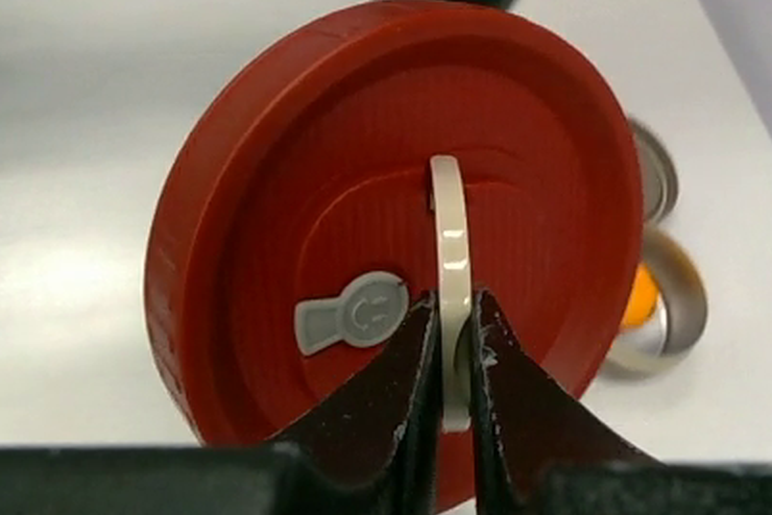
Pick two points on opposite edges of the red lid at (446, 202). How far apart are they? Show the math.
Actual size ≈ 10.7 cm
Edges: (149, 245), (637, 176)
Size in the image = √((637 - 149)² + (245 - 176)²) = 493 px
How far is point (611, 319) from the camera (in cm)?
18.6
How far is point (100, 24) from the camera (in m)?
0.539
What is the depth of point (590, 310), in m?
0.187
